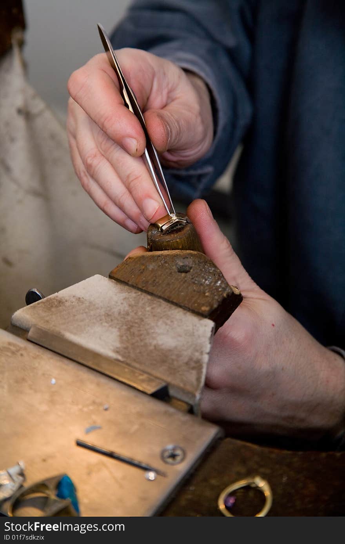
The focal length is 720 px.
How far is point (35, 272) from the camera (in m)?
0.604
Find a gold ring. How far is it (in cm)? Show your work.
Position in the image: (244, 484)
Edge pixels: (218, 499), (271, 490)
Size in the image = sqrt((271 - 218)^2 + (499 - 490)^2) = 54 px
True size ≈ 2.2 cm
Depth = focal length * true size / size in the image = 720 * 2.2 / 54 = 29.3 cm
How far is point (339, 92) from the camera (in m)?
0.522
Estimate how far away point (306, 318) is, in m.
0.583
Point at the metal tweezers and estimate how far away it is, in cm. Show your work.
Position in the image: (149, 145)
Edge pixels: (100, 24), (174, 223)
Size in the image = sqrt((174 - 100)^2 + (223 - 24)^2) = 212 px
True size ≈ 12.5 cm
Depth = focal length * true size / size in the image = 720 * 12.5 / 212 = 42.5 cm
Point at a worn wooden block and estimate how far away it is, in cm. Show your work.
Position in the image: (182, 282)
Edge pixels: (123, 262), (240, 302)
Size in the image = sqrt((240 - 123)^2 + (302 - 262)^2) = 124 px
True size ≈ 6.2 cm
Depth = focal length * true size / size in the image = 720 * 6.2 / 124 = 36.0 cm
